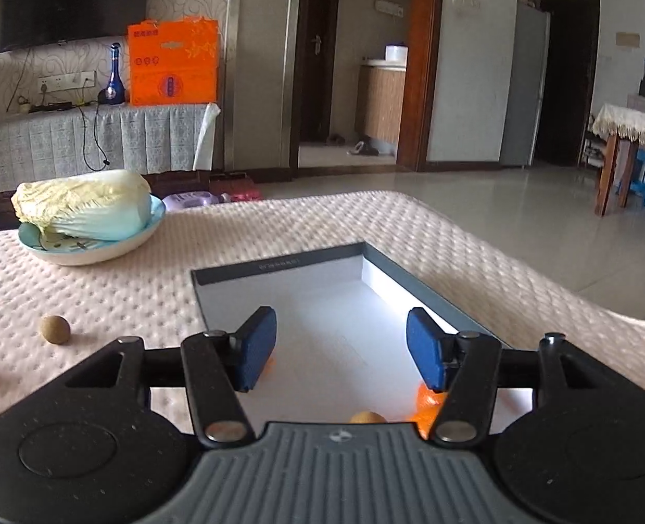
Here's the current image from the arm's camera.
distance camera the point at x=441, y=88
244 centimeters
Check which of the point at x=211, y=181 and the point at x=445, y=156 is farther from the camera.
The point at x=445, y=156
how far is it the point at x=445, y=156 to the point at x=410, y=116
41 centimeters
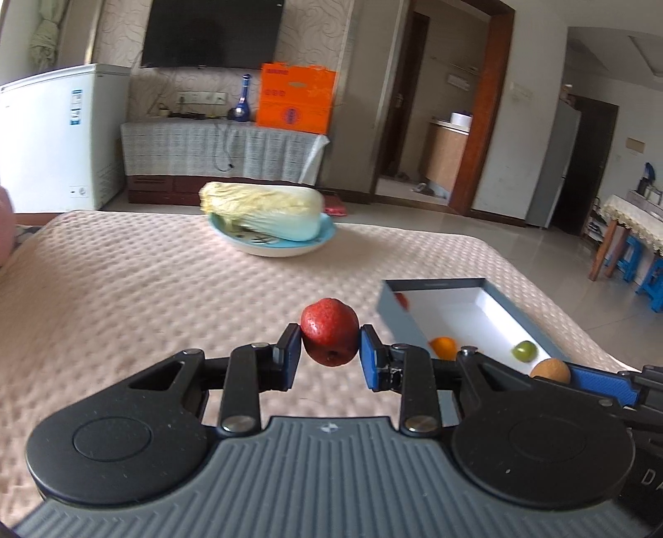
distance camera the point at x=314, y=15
161 centimeters
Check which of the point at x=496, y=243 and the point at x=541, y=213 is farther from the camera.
The point at x=541, y=213
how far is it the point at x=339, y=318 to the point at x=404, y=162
368 centimeters
